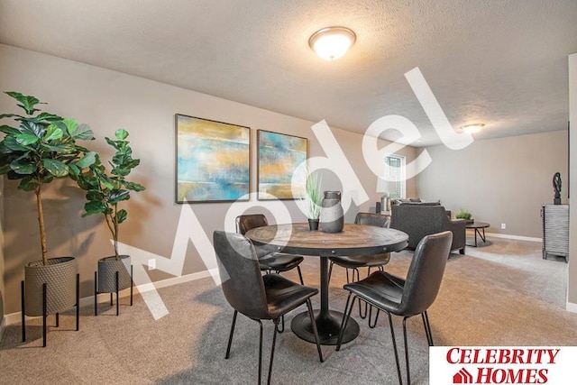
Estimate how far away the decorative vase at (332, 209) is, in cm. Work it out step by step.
Edge pixels: (331, 191), (331, 233)
True span ≈ 33.1 cm
Apparent span = 233 - 191 = 42 px
Focal length ≈ 270 px
Distance from the camera = focal length · true span / apparent span = 270 · 33.1 / 42 = 212.8 cm
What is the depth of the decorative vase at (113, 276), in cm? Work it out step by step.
Edge pixels: (113, 255), (113, 292)
True span ≈ 33.2 cm
Apparent span = 292 - 255 = 37 px
Distance from the camera = focal length · true span / apparent span = 270 · 33.2 / 37 = 242.3 cm
